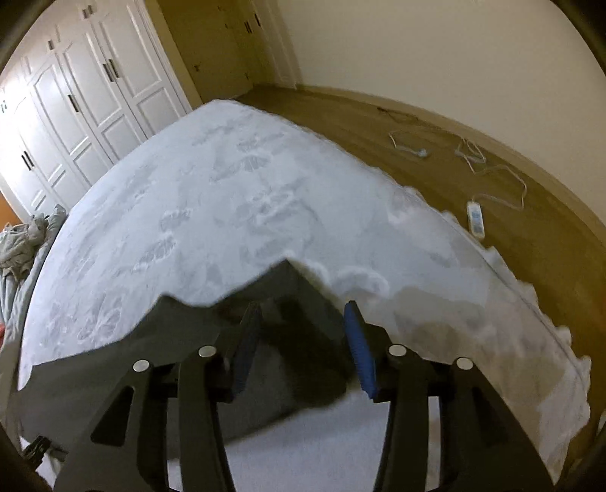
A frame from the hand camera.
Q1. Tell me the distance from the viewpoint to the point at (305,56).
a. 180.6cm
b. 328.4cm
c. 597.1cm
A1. a

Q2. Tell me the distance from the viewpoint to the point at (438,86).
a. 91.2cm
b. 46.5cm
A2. a

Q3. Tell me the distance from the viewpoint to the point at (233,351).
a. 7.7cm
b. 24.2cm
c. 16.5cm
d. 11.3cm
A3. a

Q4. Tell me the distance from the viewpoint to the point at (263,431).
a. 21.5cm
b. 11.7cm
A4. b

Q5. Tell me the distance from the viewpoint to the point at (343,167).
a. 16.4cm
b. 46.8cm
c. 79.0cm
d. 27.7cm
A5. d

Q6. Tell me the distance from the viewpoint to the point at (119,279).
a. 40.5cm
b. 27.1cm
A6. b

